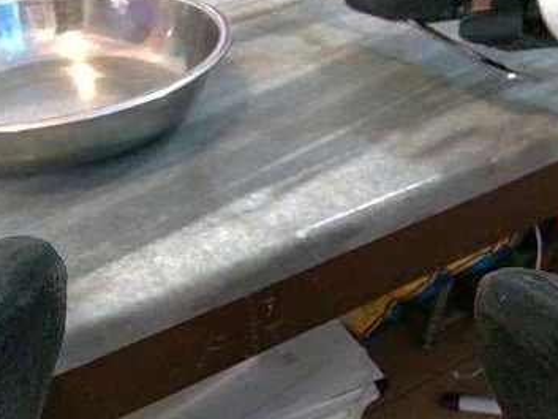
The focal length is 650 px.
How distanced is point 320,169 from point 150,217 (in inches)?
2.56

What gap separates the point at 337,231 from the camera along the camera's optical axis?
21.6cm

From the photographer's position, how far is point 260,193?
0.226 m

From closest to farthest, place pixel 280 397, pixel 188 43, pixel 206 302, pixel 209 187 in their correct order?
pixel 206 302 < pixel 209 187 < pixel 188 43 < pixel 280 397

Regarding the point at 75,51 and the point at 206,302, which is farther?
the point at 75,51

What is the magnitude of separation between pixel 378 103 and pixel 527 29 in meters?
0.062

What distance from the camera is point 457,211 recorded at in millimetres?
251

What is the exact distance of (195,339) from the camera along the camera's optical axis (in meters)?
0.204

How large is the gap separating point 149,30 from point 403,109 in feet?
0.421

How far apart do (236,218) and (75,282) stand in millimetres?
57

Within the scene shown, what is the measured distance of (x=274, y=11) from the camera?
1.243 feet

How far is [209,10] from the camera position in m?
0.298

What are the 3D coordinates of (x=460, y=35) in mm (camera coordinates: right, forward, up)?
(77, 286, 74)

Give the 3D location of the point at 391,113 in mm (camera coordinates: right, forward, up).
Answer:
(46, 271, 40)

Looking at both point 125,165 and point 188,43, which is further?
point 188,43

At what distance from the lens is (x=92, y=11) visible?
0.311 meters

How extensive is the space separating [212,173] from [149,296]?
65 mm

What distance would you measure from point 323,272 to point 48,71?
16.8cm

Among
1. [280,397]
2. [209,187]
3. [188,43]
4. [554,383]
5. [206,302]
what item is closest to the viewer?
[554,383]

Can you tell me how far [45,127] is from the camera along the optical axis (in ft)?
0.688

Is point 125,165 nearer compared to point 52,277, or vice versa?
point 52,277

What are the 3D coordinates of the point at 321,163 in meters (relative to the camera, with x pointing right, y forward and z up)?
(0.015, 0.241, 0.017)

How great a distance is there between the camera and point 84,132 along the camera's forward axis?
0.717 feet
